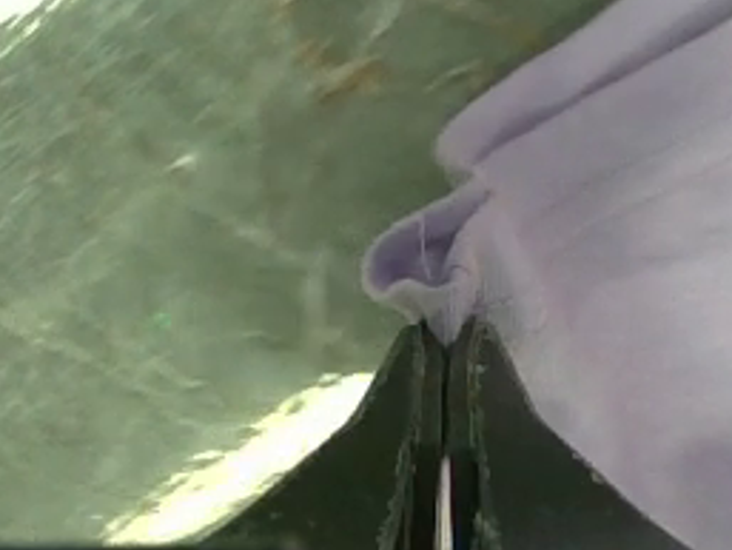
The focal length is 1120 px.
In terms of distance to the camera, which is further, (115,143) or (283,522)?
(115,143)

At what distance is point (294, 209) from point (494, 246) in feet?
0.10

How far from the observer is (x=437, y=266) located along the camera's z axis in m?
0.18

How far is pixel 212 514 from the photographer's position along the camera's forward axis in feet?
0.62

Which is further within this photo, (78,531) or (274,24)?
(78,531)

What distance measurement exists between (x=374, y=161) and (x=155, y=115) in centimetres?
3.4

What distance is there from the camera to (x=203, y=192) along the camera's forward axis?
0.566ft

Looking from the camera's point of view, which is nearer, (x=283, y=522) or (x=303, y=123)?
(x=283, y=522)

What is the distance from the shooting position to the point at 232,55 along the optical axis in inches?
6.56

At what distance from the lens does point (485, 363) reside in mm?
125

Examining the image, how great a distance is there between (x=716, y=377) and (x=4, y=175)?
119mm

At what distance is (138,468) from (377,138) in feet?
0.22

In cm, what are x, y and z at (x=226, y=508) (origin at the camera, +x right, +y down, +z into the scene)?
(-2.3, 3.8, 18.9)

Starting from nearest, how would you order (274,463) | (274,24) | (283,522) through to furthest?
(283,522)
(274,24)
(274,463)

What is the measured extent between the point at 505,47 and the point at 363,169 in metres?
0.03

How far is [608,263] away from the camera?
18.0cm

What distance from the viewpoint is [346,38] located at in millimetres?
167

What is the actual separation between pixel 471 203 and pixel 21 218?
6.8 cm

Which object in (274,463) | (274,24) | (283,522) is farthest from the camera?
(274,463)

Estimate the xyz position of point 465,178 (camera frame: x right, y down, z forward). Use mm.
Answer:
(16, -15, 175)

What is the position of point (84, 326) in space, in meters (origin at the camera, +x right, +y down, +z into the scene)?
(-0.043, 0.008, 0.178)

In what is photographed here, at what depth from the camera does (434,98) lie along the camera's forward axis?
0.17 meters

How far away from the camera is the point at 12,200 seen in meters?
0.17
